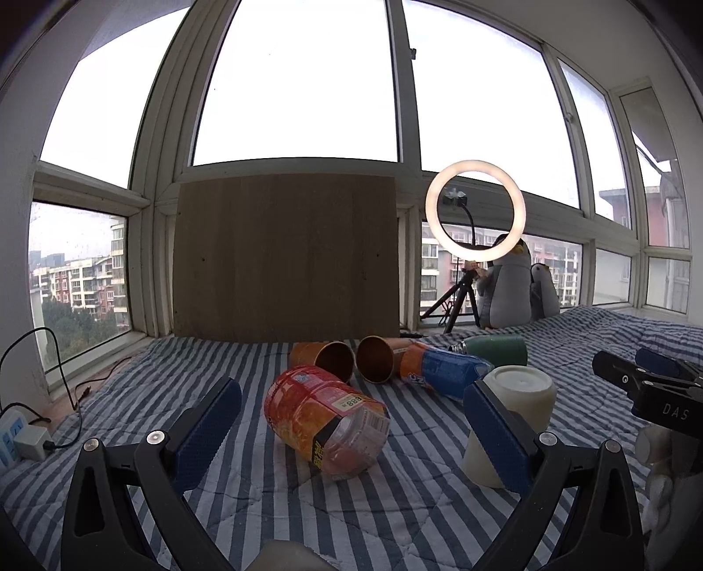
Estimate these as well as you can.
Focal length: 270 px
How far does the orange plastic jar at 325,422 lie from the point of view of this shot in inches? Round it. 8
What's the z-distance of the point at 389,354 from the camera in inches? Round it. 16
Please report the distance between the lens and the point at 226,278. (in inches) Round it. 23
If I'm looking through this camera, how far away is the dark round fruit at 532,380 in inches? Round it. No dark round fruit in this image.
